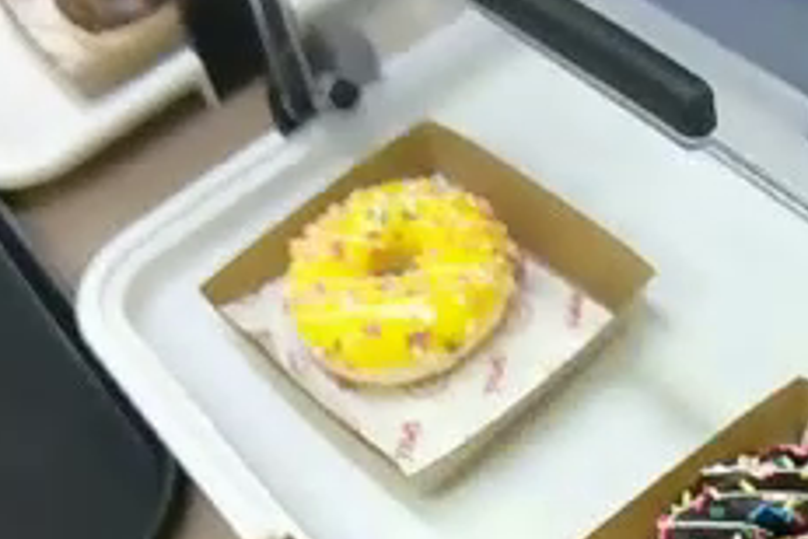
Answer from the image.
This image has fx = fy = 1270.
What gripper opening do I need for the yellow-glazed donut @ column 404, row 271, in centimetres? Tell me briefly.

Edge to edge, the yellow-glazed donut @ column 404, row 271 spans 9.1 cm.

